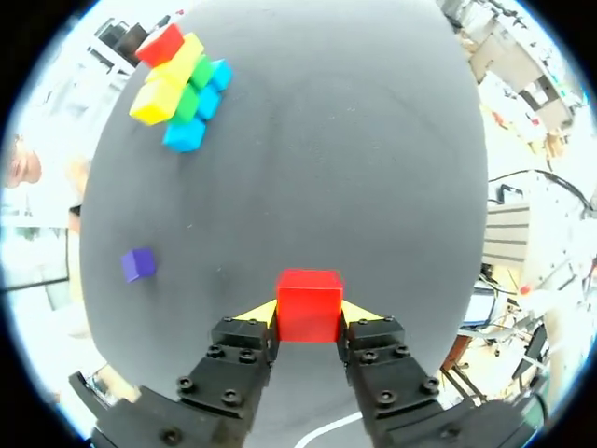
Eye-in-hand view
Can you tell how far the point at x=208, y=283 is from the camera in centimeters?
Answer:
17.3 cm
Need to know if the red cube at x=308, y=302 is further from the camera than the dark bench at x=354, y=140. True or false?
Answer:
False
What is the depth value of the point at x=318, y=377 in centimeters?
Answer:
16.4 cm
